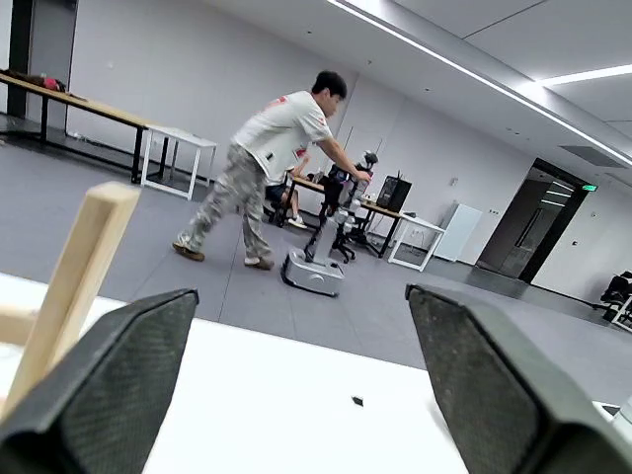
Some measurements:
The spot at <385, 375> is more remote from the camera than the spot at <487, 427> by 40.5 centimetres.
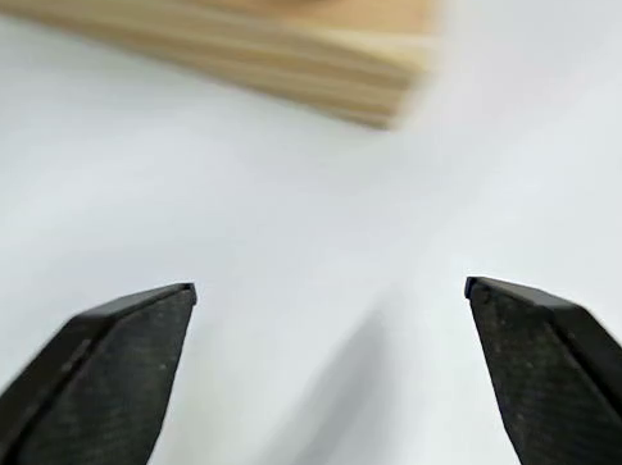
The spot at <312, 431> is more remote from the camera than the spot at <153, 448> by 3.2 centimetres.
